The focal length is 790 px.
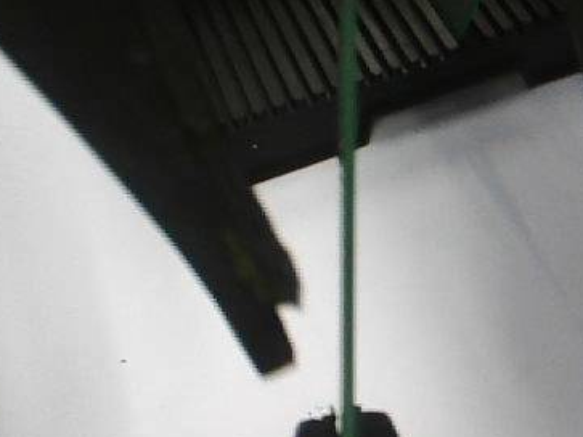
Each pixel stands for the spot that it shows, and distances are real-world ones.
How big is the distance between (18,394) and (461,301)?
190 millimetres

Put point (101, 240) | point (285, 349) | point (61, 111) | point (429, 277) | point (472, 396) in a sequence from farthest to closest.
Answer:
point (101, 240)
point (429, 277)
point (472, 396)
point (285, 349)
point (61, 111)

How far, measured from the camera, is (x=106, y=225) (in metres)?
0.37

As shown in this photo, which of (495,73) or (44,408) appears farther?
(495,73)

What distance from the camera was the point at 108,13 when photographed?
0.238 feet

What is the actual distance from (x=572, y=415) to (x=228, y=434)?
0.448ft

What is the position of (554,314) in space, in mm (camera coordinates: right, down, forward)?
(111, 40, 328)

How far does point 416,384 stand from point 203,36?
0.632 feet

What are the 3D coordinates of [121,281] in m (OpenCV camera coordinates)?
(-0.076, 0.028, 0.356)

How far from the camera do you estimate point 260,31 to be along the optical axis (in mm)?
384

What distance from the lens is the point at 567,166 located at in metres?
0.37

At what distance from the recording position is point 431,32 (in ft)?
1.22

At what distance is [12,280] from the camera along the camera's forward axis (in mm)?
361

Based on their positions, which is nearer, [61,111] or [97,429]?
[61,111]

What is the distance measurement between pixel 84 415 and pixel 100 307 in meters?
0.05

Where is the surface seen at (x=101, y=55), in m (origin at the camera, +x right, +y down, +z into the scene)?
(-0.017, -0.015, 0.075)

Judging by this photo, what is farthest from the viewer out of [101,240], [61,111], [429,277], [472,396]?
[101,240]

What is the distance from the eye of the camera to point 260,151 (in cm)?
37.0

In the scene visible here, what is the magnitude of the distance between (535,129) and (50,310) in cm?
23.9

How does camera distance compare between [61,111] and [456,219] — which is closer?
[61,111]

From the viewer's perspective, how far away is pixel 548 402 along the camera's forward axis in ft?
1.01

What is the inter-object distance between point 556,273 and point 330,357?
105 millimetres

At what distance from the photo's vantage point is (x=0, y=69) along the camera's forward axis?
0.43 metres
